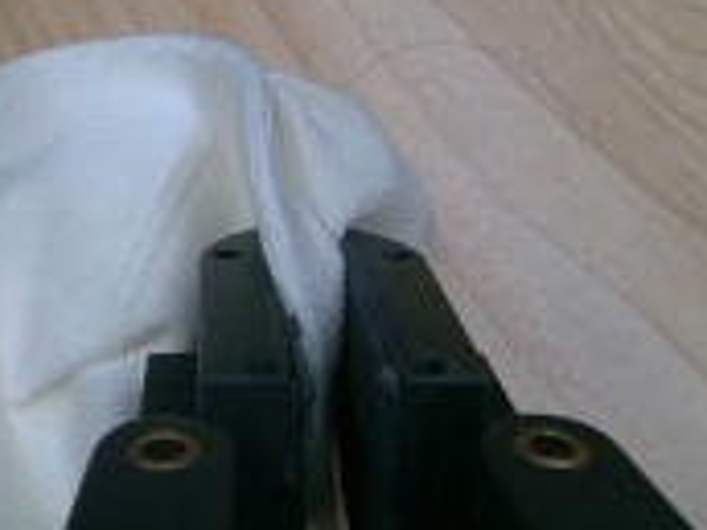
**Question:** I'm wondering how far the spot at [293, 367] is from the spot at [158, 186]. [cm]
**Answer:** 2.8

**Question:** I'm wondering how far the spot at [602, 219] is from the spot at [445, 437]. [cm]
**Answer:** 6.6

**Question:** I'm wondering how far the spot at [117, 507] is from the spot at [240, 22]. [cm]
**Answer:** 9.4

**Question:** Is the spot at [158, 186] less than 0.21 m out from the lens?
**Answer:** yes

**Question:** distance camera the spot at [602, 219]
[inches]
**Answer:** 5.1

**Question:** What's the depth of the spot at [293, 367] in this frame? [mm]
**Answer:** 79

